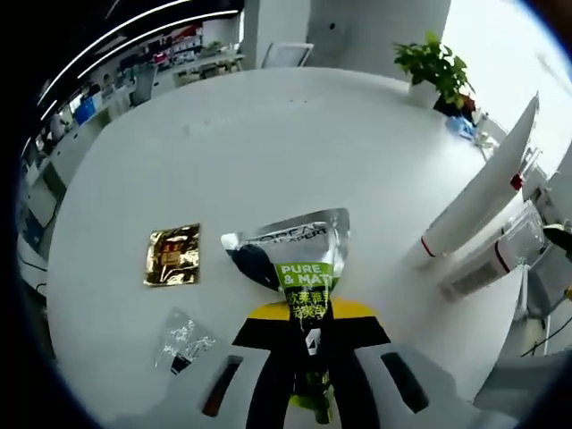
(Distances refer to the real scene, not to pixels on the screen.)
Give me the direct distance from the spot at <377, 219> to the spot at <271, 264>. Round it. 14 centimeters
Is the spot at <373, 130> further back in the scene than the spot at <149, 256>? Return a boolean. true
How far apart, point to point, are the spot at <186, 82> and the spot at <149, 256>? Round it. 428 centimeters
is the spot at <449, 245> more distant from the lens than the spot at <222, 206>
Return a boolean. false
